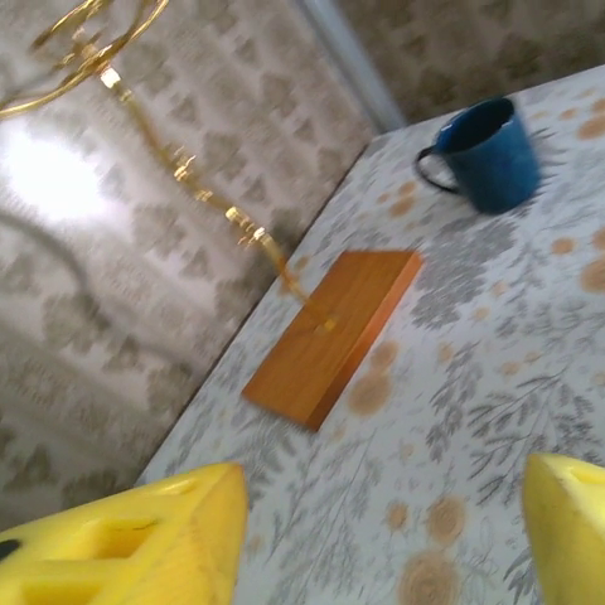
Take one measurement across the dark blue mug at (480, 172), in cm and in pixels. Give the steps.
True span ≈ 11.3 cm
Edges: (455, 117), (499, 213)
Apparent span = √((499 − 455)² + (213 − 117)²) = 106 px
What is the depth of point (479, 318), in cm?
42.5
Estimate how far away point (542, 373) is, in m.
0.355
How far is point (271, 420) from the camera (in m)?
0.491
